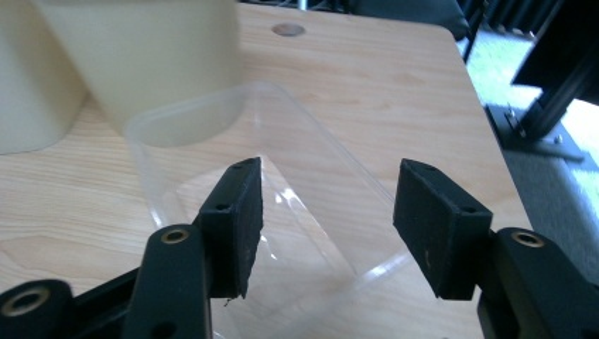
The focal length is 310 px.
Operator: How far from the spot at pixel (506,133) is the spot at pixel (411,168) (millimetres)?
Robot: 1455 millimetres
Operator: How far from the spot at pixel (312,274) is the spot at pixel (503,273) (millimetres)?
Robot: 151 millimetres
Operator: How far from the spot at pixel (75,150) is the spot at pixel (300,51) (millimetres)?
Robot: 283 millimetres
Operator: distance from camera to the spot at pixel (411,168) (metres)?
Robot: 0.094 metres
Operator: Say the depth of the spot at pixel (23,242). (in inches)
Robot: 8.2 inches
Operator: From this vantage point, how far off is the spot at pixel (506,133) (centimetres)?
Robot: 127.6 centimetres
